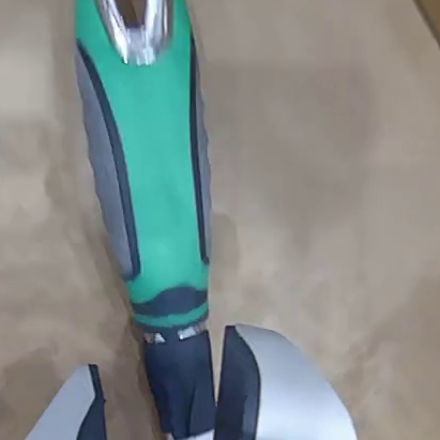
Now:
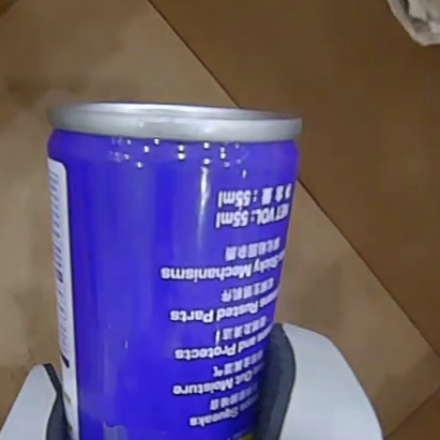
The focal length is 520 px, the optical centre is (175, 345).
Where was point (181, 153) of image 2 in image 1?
moved
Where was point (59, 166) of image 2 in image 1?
moved
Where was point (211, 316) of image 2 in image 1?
moved
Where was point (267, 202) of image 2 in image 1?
moved
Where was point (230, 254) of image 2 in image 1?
moved
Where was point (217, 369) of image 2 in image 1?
moved
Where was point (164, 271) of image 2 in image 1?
moved
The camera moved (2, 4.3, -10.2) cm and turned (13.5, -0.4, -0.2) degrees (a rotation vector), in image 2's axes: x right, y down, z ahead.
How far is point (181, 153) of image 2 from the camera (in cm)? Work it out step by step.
In image 1: it moved, so can't triangulate
Depth by eye ≈ 7.3 cm
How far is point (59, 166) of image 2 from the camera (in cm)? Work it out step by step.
In image 1: it moved, so can't triangulate
Depth by eye ≈ 8.2 cm
